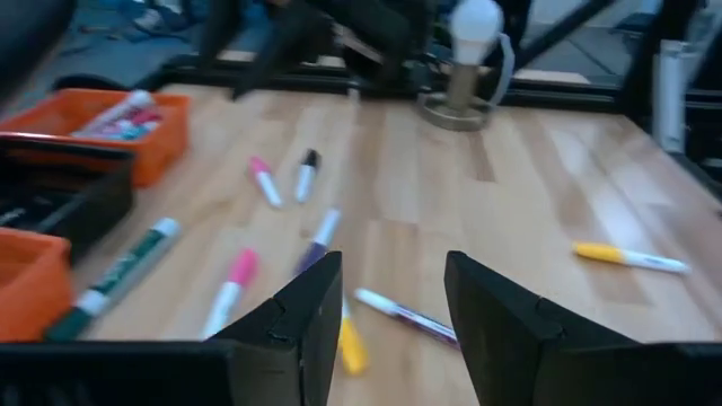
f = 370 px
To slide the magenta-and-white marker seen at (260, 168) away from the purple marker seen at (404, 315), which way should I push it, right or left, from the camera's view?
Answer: Left.
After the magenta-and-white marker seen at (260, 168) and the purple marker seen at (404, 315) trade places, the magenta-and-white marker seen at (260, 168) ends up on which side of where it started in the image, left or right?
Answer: Right.
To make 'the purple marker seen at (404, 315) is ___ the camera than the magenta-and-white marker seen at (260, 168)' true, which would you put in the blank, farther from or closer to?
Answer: Closer to.
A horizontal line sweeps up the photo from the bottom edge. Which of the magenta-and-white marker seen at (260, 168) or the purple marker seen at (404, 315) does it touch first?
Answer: The purple marker.
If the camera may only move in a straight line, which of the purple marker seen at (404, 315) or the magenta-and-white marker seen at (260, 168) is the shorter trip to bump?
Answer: The purple marker.
